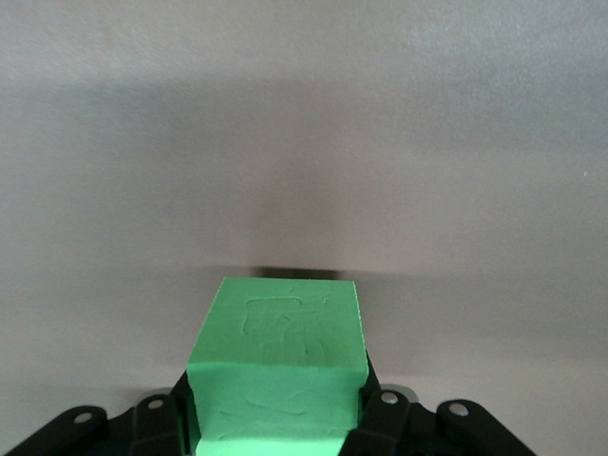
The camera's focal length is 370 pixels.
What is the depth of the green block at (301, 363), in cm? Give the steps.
True span ≈ 5.8 cm
Endpoints: (189, 360), (367, 365)
Span in pixels = sqrt((367 - 189)^2 + (365 - 360)^2) = 178 px
Distance = focal length * true span / span in pixels = 370 * 5.8 / 178 = 12.1 cm
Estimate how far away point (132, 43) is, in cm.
15.3
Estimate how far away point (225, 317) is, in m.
0.139
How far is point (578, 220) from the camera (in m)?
0.165
